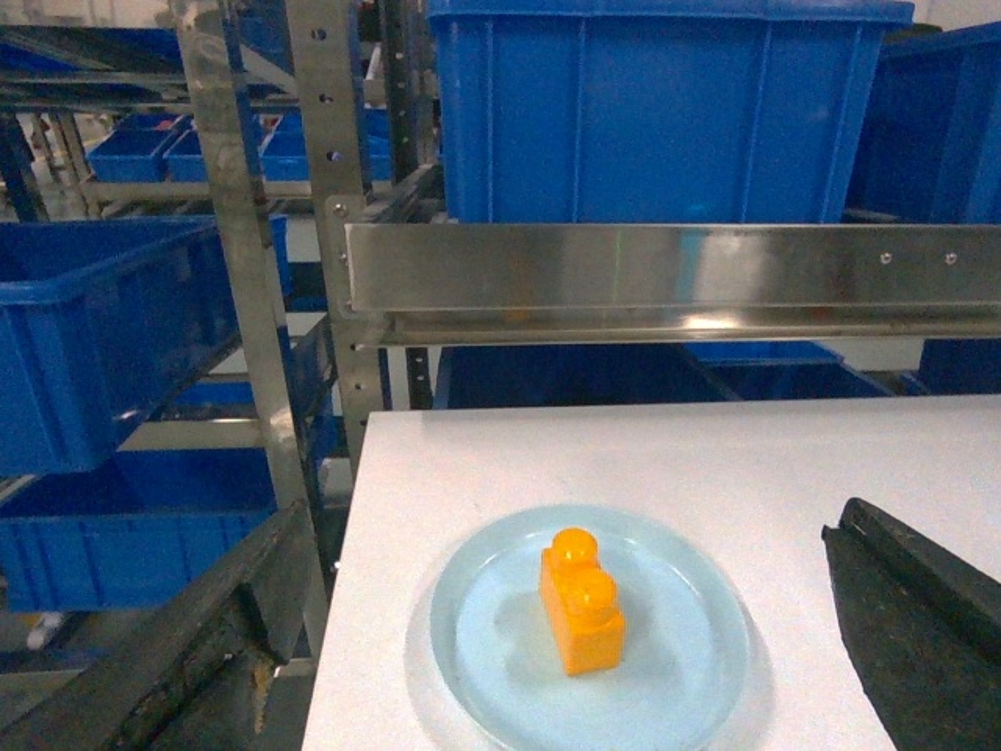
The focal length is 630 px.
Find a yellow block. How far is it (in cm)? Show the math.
Location: (582, 603)
Edges: (560, 530), (603, 669)
Size in pixels = sqrt((603 - 560)^2 + (669 - 530)^2) = 145 px
Real size: about 7.9 cm
Distance from the camera = focal length * real size / size in pixels = 630 * 7.9 / 145 = 34.3 cm
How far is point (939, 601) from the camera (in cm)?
7.9
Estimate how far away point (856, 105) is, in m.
0.48
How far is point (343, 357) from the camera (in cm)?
68.8
